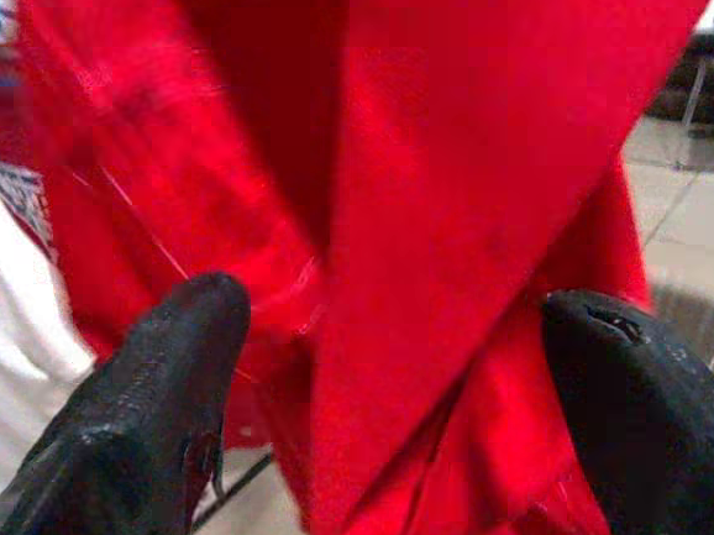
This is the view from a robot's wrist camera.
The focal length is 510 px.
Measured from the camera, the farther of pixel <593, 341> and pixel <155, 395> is pixel <593, 341>.
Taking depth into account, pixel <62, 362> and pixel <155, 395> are 54.3 cm apart.
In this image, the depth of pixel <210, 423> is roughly 7.9 cm.
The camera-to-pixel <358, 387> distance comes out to 10.3 cm.
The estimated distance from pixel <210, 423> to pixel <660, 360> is 6.8 cm.
